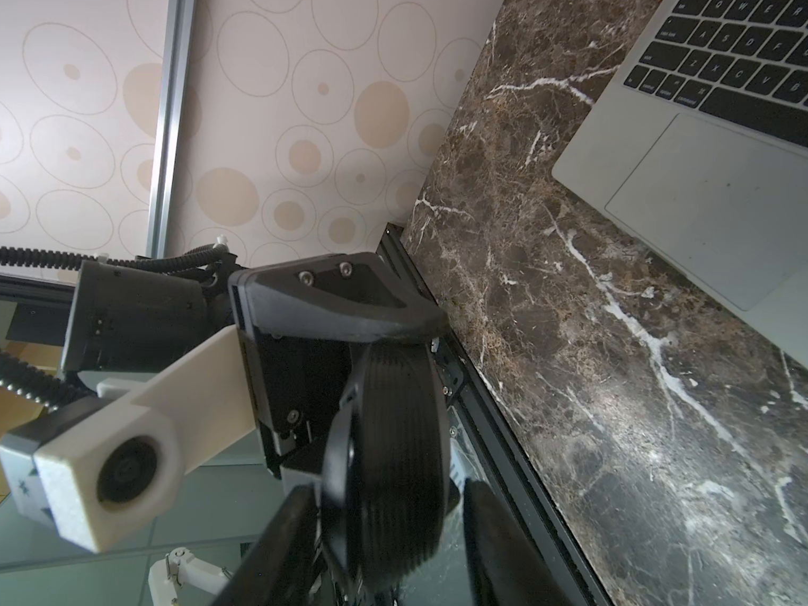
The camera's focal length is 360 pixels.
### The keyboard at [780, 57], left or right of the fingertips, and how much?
259 mm right

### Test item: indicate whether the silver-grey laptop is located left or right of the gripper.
right

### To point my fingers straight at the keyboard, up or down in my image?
up

